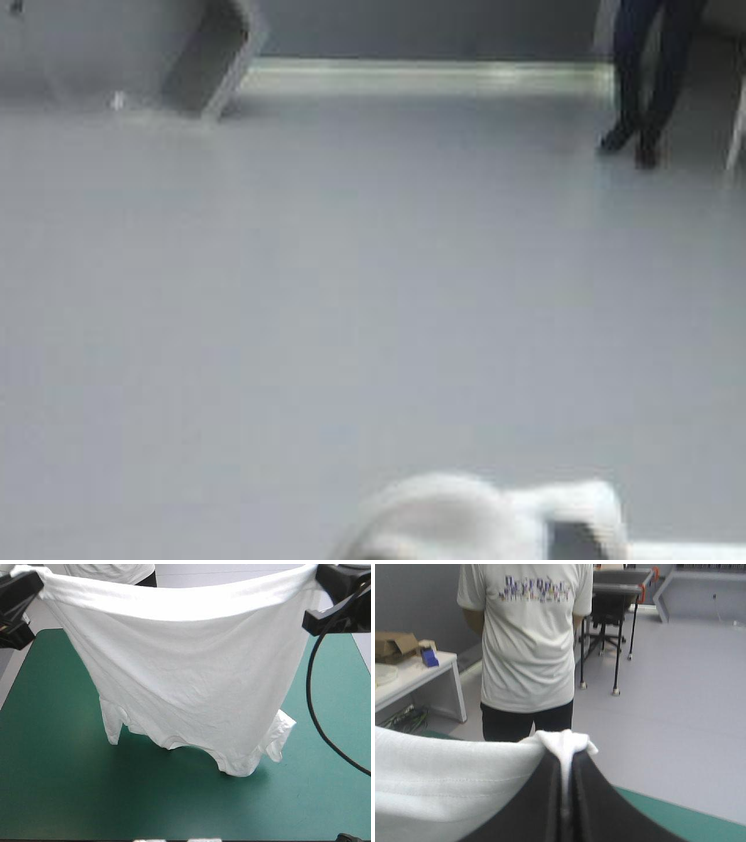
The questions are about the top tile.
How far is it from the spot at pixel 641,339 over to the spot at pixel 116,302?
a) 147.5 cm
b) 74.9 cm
a
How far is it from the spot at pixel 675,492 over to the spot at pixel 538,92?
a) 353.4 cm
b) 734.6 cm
a
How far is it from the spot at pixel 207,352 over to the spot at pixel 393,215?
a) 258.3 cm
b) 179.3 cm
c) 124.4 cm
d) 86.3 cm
c
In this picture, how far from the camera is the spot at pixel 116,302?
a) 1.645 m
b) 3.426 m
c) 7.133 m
b
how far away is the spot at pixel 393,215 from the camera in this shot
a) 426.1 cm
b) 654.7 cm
a
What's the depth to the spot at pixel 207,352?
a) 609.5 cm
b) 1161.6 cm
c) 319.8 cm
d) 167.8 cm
c
